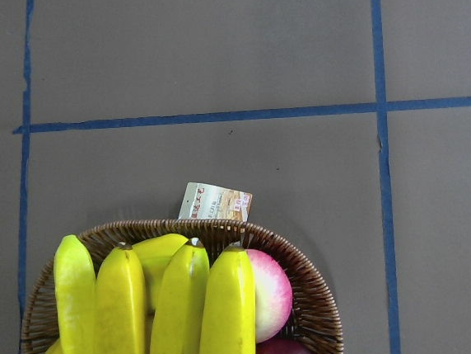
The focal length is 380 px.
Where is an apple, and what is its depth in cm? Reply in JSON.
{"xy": [273, 289], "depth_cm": 32.4}
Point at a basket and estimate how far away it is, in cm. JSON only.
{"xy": [314, 324], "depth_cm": 36.7}
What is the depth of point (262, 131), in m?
0.412
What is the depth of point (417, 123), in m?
0.393
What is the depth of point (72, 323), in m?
0.323
